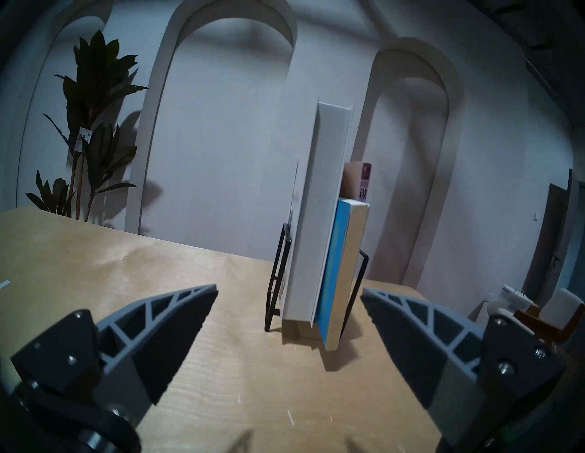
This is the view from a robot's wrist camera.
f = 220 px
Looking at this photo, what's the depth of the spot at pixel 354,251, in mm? Depth: 219 mm.
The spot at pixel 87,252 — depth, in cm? Around 37.9 cm.
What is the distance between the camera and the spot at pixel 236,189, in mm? 1505 mm or so.
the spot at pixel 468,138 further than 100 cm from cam yes
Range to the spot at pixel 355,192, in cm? About 26.6 cm from the camera.
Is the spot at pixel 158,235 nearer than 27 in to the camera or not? no
